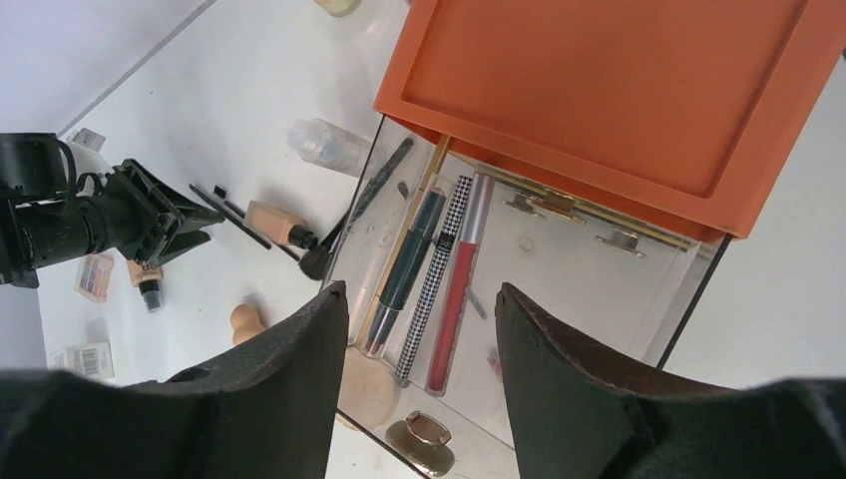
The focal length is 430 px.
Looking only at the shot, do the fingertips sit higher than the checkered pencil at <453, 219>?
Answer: no
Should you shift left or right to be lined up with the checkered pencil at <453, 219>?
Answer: right
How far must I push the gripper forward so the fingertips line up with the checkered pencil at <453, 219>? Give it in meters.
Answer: 0.086 meters
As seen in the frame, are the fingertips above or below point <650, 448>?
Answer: above
